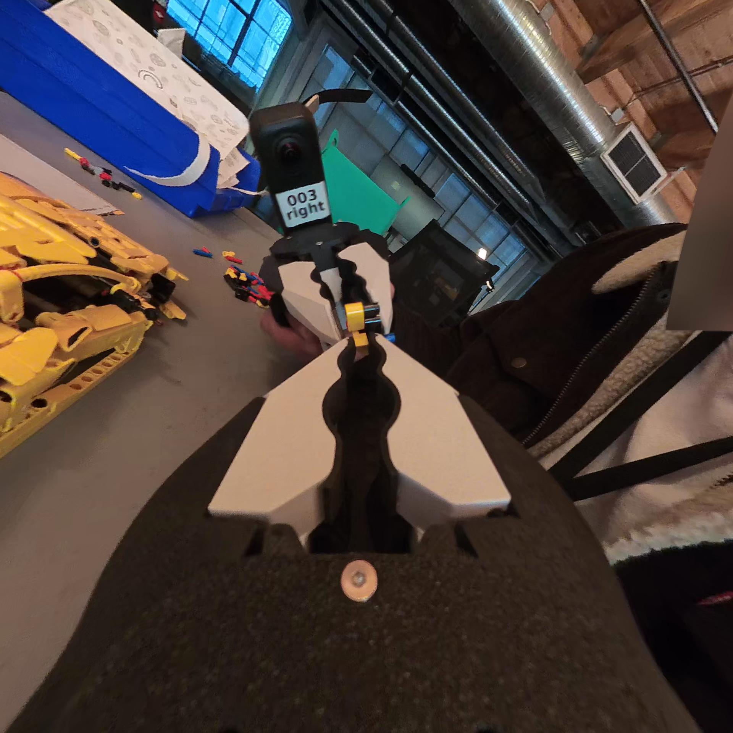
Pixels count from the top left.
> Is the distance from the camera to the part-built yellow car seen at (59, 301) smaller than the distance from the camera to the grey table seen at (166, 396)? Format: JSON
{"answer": true}
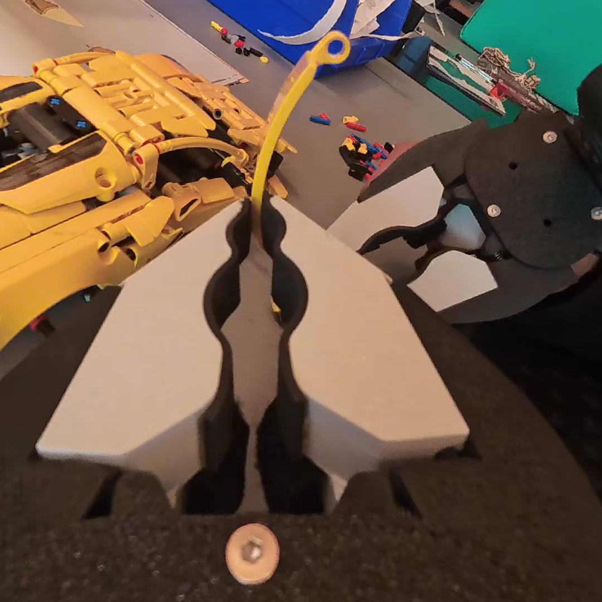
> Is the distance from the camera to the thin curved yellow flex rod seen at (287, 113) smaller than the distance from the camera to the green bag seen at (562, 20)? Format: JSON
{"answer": true}
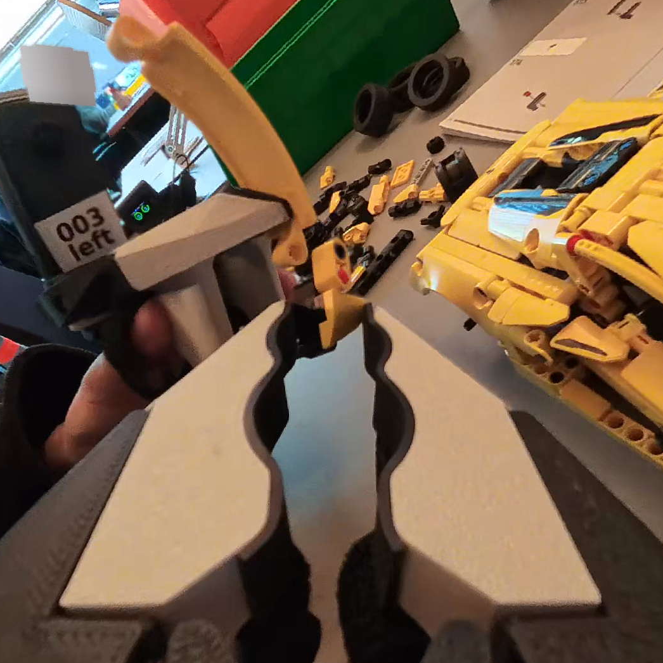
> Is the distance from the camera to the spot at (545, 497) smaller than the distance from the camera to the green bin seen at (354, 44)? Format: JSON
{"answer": true}
